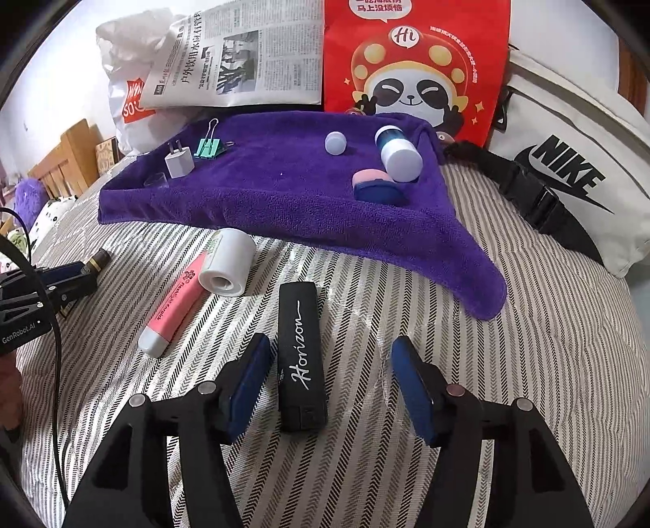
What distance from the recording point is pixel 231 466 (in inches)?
3.22

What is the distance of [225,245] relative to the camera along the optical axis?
0.433 ft

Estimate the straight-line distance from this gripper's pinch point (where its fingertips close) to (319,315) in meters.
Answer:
0.018

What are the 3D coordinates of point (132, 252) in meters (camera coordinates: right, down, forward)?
(-0.174, -0.021, 0.169)

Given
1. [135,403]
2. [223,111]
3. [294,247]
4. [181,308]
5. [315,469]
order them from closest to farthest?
[135,403] < [315,469] < [181,308] < [294,247] < [223,111]

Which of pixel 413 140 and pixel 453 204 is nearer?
pixel 453 204

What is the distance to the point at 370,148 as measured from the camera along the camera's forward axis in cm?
26.3

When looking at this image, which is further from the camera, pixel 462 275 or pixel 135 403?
pixel 462 275

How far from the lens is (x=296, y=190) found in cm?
20.5

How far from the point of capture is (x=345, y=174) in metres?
0.222

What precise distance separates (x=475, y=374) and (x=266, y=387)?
108 millimetres

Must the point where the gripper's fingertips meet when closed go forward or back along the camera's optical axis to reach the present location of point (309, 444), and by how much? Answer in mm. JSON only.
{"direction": "back", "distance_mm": 37}

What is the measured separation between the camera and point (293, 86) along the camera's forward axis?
26.7 centimetres

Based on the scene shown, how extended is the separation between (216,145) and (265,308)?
23.9cm

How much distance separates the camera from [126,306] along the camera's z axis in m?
0.134

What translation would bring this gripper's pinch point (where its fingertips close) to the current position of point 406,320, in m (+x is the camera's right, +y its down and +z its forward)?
(0.041, -0.012, 0.002)

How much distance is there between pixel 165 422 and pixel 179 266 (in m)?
0.127

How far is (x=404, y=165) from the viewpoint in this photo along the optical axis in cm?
20.1

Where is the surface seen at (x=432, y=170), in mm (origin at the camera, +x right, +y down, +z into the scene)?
(83, -85, 178)

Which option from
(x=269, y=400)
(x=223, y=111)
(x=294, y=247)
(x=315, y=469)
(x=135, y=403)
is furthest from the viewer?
(x=223, y=111)

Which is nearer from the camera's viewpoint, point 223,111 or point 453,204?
point 453,204

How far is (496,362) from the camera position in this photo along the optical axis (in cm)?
11.2

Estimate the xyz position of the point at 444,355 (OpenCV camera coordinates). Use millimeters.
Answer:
(60, 42, 118)

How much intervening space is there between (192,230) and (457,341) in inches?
8.13

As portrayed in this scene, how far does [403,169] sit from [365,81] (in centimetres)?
15.3

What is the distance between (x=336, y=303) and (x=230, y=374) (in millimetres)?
74

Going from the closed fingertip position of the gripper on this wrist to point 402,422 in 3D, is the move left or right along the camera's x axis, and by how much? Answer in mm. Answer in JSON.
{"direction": "right", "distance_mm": 32}
